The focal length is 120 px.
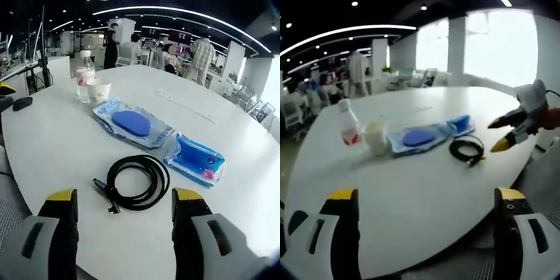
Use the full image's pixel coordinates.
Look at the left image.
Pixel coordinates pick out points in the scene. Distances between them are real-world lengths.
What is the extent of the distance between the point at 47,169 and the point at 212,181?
0.346m

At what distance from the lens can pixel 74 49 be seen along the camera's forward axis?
4079 millimetres

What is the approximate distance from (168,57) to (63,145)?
2.546 meters

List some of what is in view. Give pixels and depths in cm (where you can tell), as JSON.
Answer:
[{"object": "paper cup", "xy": [98, 91], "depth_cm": 31.0}, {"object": "red label", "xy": [84, 75], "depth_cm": 30.7}, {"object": "coiled black cable", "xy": [136, 181]}, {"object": "blue disc", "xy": [131, 123], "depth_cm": 31.2}, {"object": "white round table", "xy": [64, 140], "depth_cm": 24.9}, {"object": "smaller blue packet", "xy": [195, 159], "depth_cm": 25.1}]

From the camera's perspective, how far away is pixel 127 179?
21.5cm

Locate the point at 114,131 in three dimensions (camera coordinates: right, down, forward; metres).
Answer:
(-0.062, -0.020, 0.289)

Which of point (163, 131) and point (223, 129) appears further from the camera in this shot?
point (223, 129)

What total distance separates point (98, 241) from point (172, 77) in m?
1.000

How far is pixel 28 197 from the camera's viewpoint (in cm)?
13.4

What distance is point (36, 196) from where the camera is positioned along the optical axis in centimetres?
14.2

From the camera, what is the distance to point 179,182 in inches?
8.96

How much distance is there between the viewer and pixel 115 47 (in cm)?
253.2

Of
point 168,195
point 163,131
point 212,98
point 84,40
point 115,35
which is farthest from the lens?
point 84,40

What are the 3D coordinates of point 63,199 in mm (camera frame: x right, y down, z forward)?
(-60, 50, 77)

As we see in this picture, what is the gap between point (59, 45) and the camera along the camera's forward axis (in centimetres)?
351.5

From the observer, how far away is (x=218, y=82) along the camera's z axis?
2261 mm

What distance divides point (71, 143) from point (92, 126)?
75mm

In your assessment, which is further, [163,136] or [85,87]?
[85,87]
